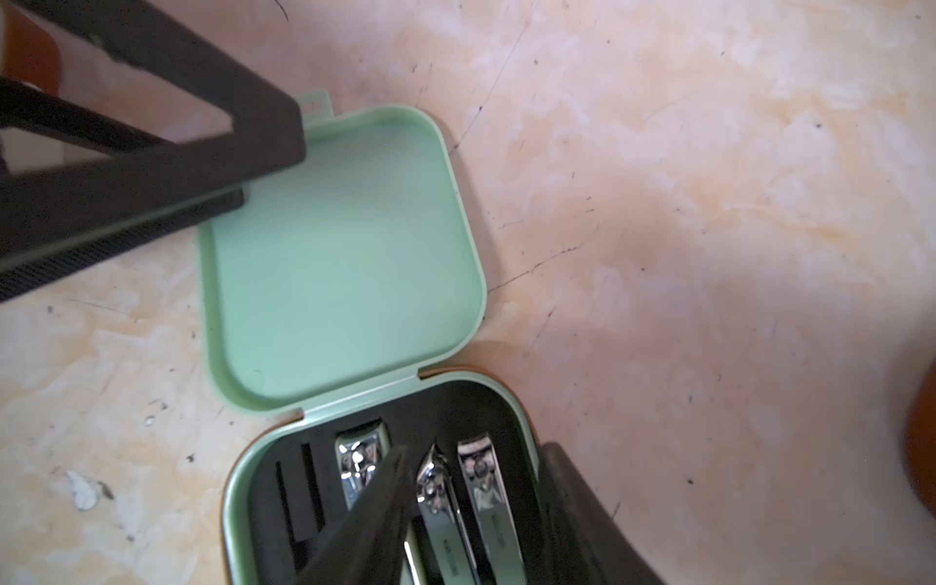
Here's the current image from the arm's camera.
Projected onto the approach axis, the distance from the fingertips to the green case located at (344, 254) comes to 0.070 m.
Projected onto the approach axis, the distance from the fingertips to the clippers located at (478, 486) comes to 0.015 m.
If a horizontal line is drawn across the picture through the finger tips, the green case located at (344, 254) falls above it.
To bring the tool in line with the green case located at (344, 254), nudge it left.
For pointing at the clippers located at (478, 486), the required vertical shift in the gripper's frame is down.
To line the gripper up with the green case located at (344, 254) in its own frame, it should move 0.054 m left and 0.037 m up.
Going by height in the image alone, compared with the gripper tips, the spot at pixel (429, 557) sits lower.
